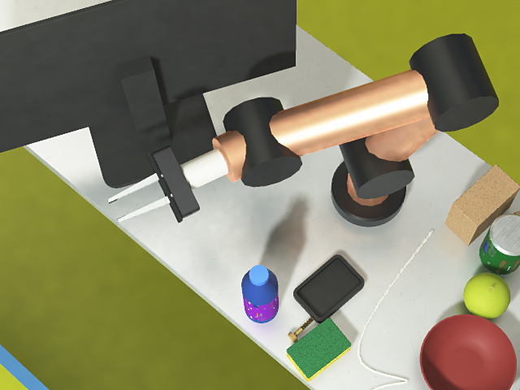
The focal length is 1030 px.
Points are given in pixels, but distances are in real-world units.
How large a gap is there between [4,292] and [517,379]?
134.6 centimetres

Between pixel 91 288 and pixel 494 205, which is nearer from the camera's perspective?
pixel 494 205

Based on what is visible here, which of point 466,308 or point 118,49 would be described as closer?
point 118,49

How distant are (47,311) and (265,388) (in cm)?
56.6

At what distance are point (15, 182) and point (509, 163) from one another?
126.9 centimetres

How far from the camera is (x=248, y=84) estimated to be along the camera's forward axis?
1.932 meters

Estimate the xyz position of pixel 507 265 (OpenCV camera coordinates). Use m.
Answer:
(0.415, 0.118, 1.726)

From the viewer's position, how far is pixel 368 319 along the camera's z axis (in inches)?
68.92

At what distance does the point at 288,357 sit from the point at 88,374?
88.4 centimetres

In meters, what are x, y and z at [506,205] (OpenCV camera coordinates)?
(0.425, 0.018, 1.773)

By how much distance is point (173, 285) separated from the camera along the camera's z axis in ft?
8.323

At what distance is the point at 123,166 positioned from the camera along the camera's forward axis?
186.3 centimetres

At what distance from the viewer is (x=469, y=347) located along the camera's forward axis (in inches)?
68.04

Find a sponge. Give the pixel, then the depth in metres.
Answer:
[318,349], 1.701 metres

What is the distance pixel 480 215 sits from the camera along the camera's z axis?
1717 millimetres

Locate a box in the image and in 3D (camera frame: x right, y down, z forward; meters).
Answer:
(482, 205), at (0.372, 0.017, 1.724)

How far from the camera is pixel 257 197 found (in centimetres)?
184.5

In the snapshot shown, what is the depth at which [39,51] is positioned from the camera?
1532 mm

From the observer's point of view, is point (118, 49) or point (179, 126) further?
point (179, 126)
